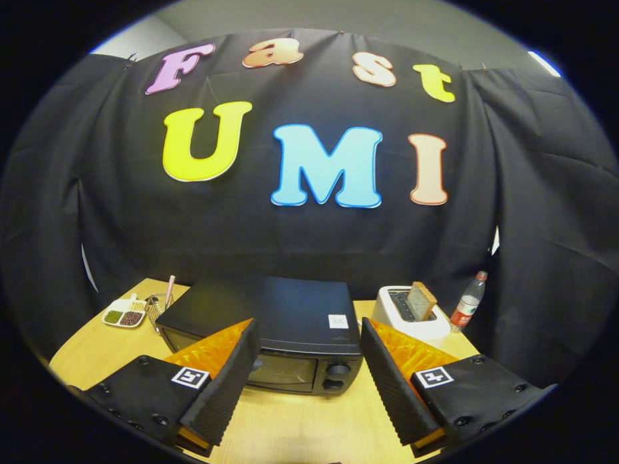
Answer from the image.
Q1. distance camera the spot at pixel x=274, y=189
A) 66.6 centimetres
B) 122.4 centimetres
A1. A

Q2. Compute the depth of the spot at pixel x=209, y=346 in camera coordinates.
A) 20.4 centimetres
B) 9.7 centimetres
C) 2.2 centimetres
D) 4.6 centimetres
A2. B

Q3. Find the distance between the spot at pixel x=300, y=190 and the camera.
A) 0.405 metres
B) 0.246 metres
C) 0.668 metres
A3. C

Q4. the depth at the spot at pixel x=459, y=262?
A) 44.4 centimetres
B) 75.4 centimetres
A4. B

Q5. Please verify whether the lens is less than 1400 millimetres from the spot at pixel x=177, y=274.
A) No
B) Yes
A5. B

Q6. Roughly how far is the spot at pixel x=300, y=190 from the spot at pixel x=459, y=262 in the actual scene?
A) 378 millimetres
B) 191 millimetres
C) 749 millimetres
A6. C

